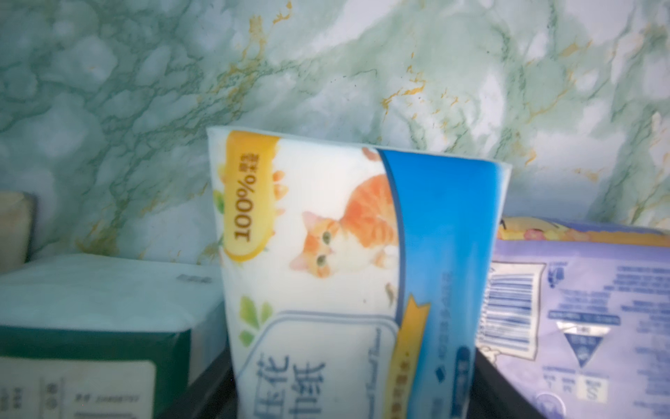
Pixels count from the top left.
(1) To center the gripper's aim on the green-labelled pack at (91, 308), which vertical direction in the camera picture?
a. up
b. down
Solution: a.
(2) distance left right from fingers to the green-labelled pack at (91, 308)?
a. 91 mm right
b. 91 mm left
Solution: b.
(3) which direction should the robot hand go, and how much, to face the blue-and-white cat-print pack at (344, 254) straight on
a. 0 mm left and 46 mm down
b. 0 mm left and 46 mm up
Solution: b.
